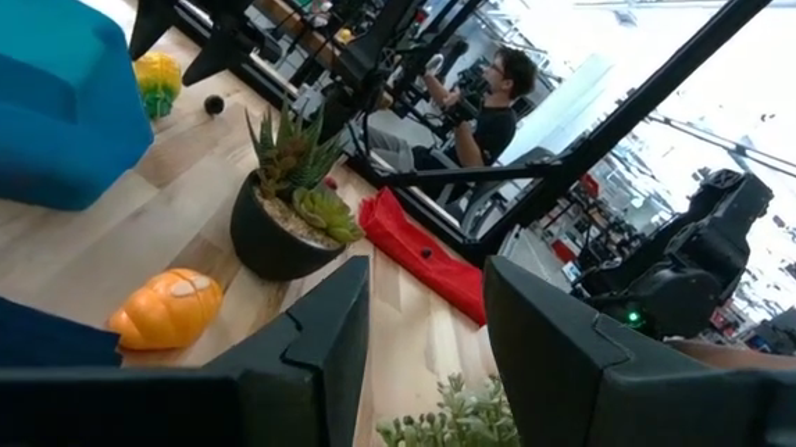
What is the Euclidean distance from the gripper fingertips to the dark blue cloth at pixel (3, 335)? 0.214 m
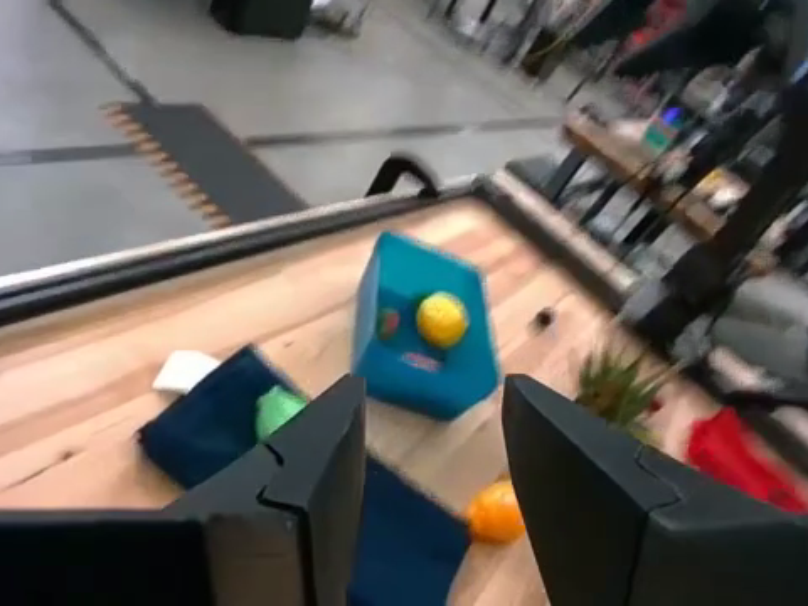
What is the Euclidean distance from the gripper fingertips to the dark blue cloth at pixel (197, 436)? 0.315 m
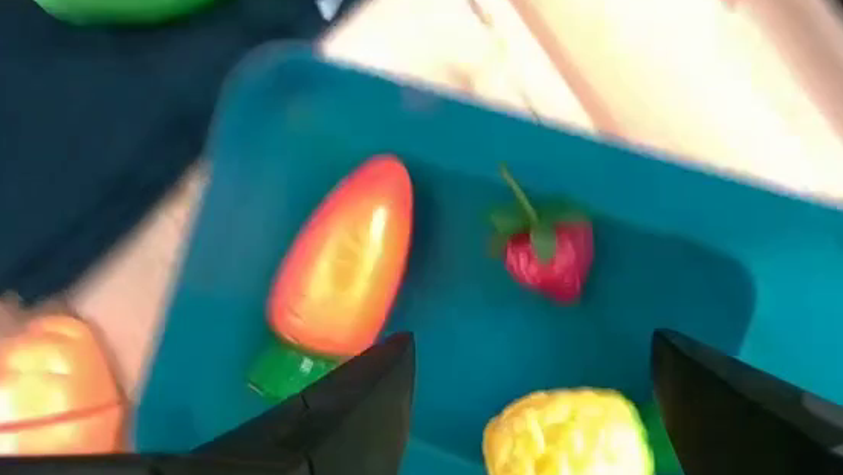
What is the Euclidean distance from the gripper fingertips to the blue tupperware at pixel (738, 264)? 0.114 m
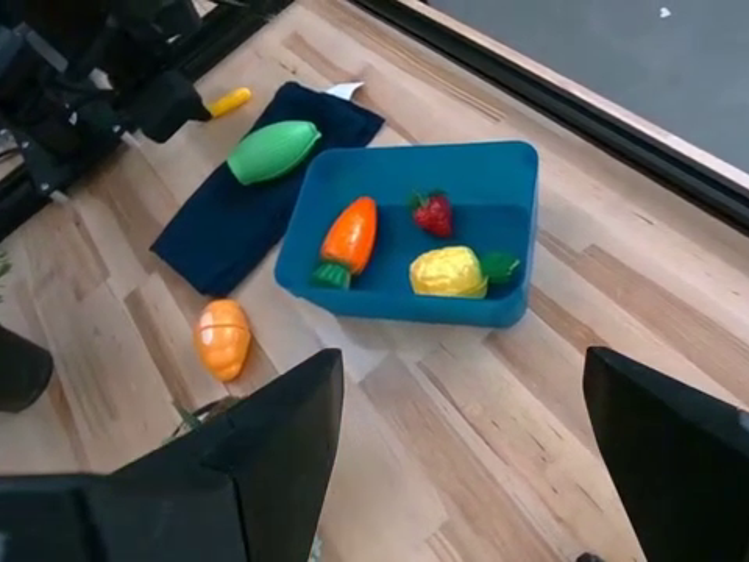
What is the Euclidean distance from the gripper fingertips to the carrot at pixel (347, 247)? 0.309 m
